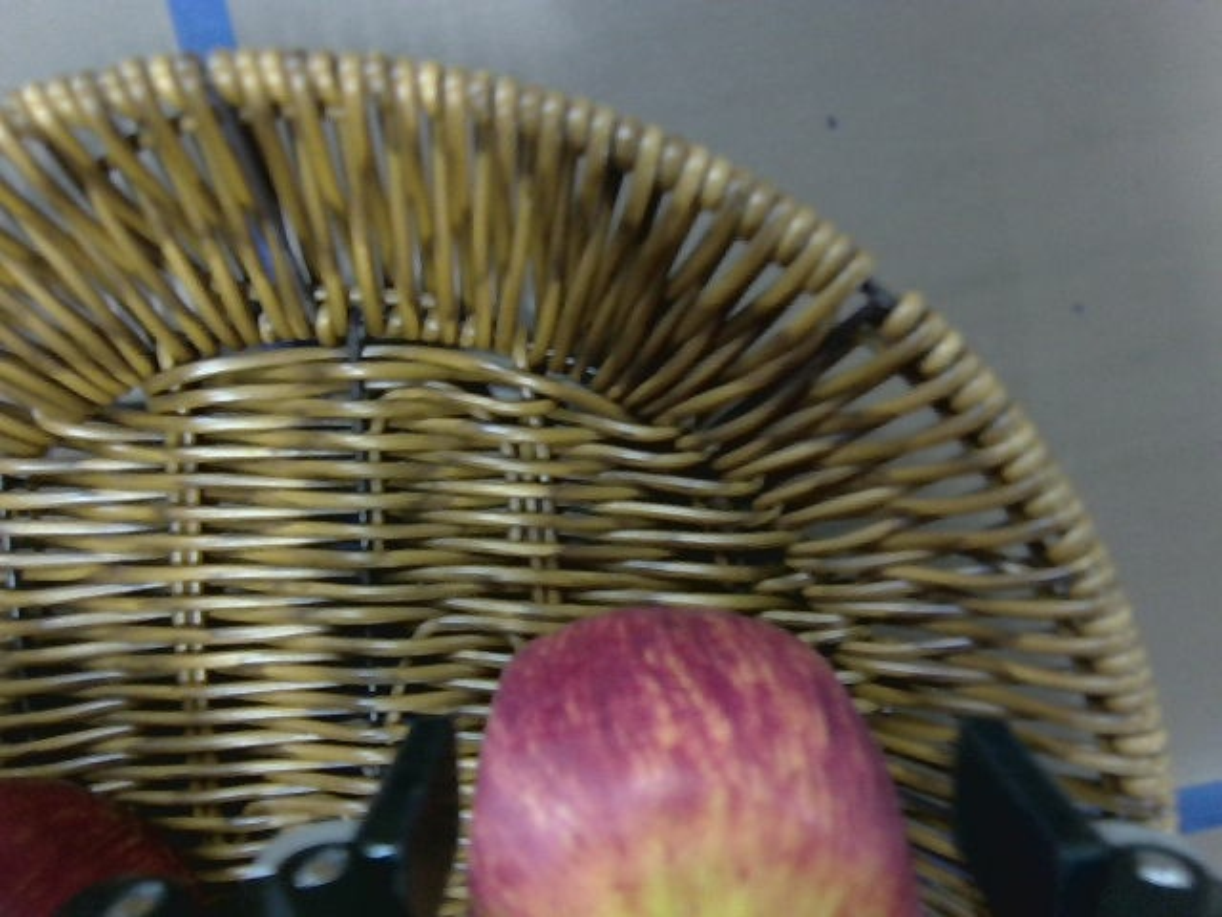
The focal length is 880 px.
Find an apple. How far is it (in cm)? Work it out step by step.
Pixel: (680, 765)
Endpoints: (480, 762), (883, 762)
Size in pixels = 883 - 480 = 403 px
True size ~ 4.7 cm
Depth = focal length * true size / size in pixels = 880 * 4.7 / 403 = 10.3 cm
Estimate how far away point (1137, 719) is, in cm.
13.0
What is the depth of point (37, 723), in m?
0.144
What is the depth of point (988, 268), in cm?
15.4
